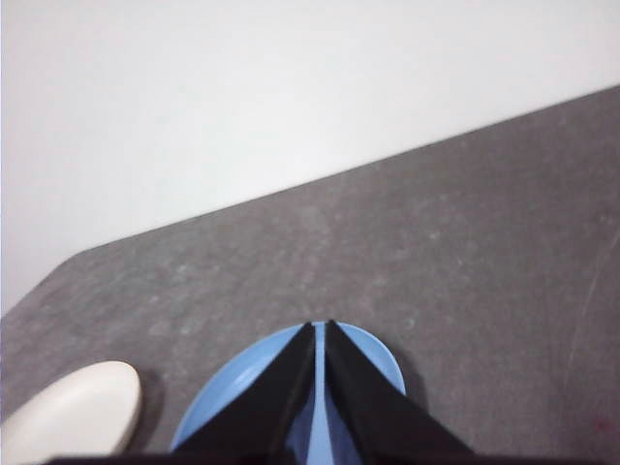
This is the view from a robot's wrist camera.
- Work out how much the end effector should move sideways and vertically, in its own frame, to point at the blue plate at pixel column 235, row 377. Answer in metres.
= 0.078 to the left; 0.209 down
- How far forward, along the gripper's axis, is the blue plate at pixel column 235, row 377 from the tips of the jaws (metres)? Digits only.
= 0.235
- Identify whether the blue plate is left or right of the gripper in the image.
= left
